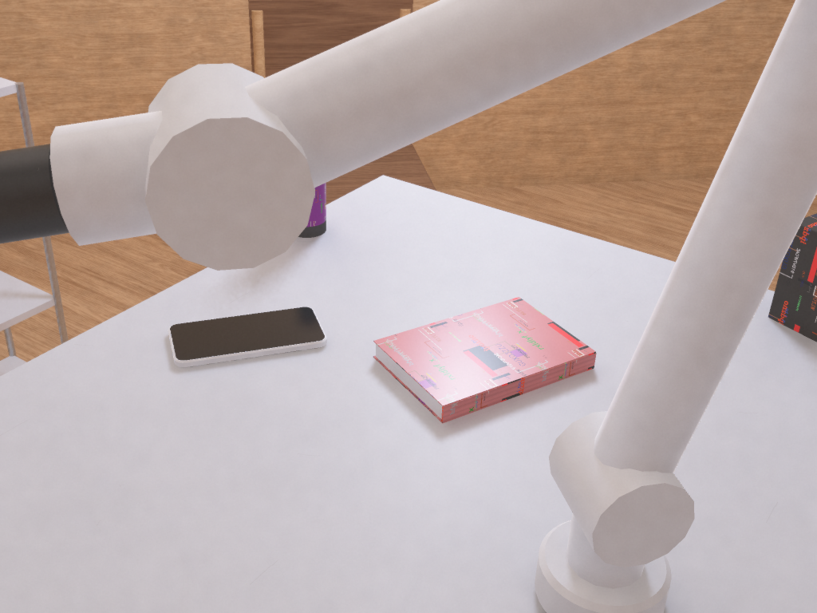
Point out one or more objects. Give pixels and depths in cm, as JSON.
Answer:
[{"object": "book", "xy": [482, 357], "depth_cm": 92.0}]

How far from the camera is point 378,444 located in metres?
0.830

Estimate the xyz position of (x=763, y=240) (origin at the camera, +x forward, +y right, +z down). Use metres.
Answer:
(0.530, 0.197, -0.037)

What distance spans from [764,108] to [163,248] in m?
2.709

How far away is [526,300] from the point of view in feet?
3.470

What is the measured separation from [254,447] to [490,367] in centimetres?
23.6

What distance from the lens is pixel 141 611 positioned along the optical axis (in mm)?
663

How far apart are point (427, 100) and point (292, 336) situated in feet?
1.865

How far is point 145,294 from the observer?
2.784 m

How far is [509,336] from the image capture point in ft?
3.134

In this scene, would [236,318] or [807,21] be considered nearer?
[807,21]

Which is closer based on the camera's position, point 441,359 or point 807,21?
point 807,21

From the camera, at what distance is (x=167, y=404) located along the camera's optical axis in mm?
871

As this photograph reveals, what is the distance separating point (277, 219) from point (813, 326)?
0.760 metres

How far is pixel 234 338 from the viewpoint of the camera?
0.956 m

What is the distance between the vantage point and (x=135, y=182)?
40.8 centimetres

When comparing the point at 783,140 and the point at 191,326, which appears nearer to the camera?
the point at 783,140

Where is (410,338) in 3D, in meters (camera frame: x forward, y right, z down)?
(0.946, 0.002, 0.031)
